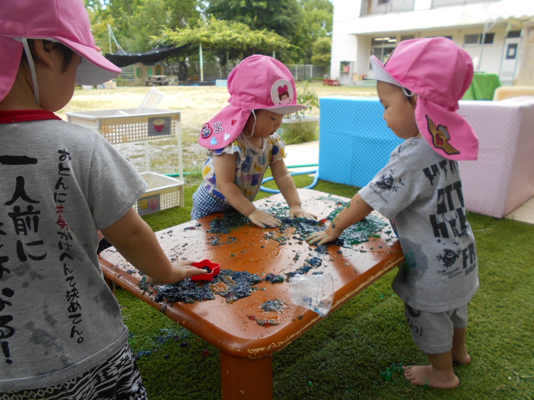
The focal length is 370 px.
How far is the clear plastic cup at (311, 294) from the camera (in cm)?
98.6
